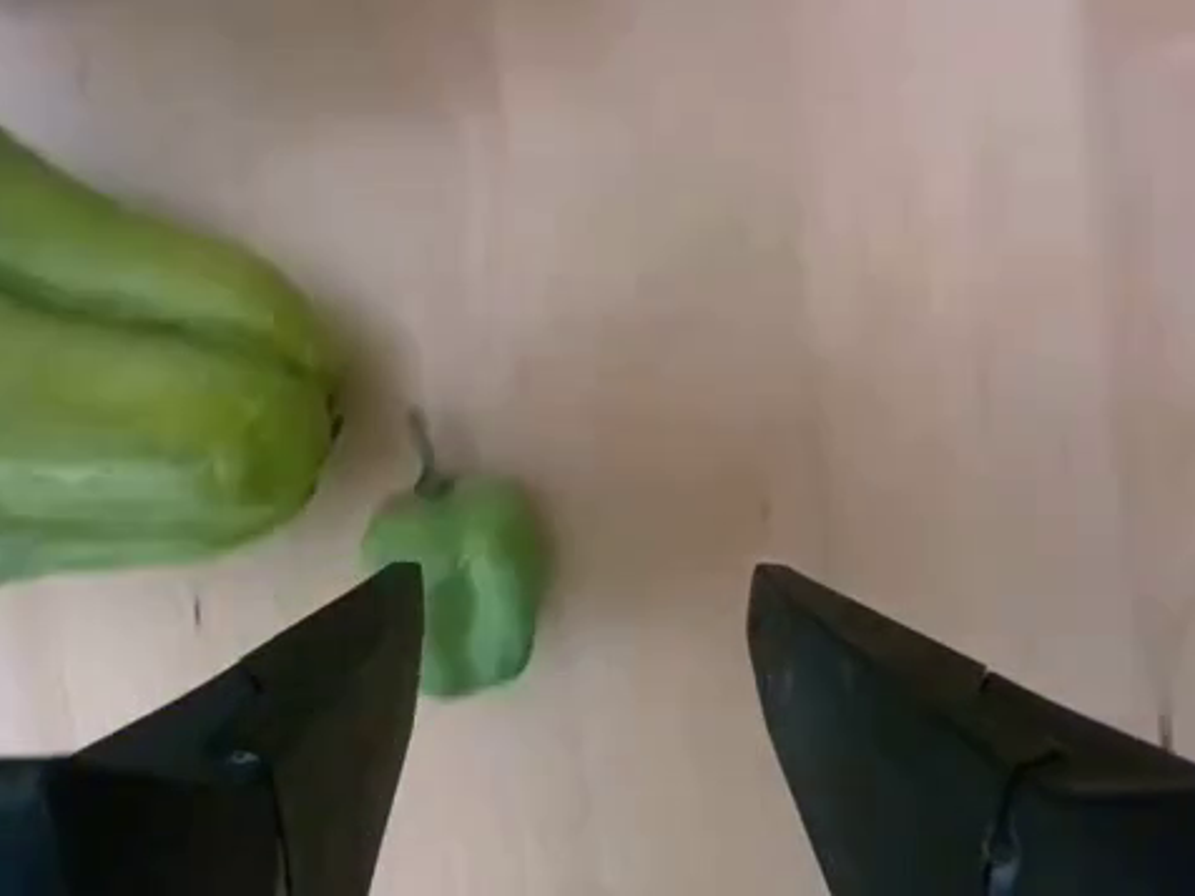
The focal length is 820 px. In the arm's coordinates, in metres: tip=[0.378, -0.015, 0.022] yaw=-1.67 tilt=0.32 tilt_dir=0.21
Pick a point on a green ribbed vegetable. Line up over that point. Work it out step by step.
Green ribbed vegetable: at (26, 372)
Going straight down, the gripper lands at: (599, 557)
Offset right in the image ~ -0.069 m
Offset up in the image ~ 0.030 m
Image right, in the arm's axes = (cos(yaw), sin(yaw)) = (cos(-1.67), sin(-1.67)) = (-0.099, -0.995)
Image up, in the arm's axes = (-sin(yaw), cos(yaw)) = (0.995, -0.099)
Move = offset right * image right + offset up * image up = -0.069 * (-0.099, -0.995) + 0.030 * (0.995, -0.099) = (0.037, 0.066) m
Goal = tip + move = (0.378, -0.015) + (0.037, 0.066) = (0.415, 0.051) m
Length of the move = sqrt(0.037**2 + 0.066**2) = 0.076 m
Lined up before the move (within 0.02 m)? 0.076 >= 0.02, so no
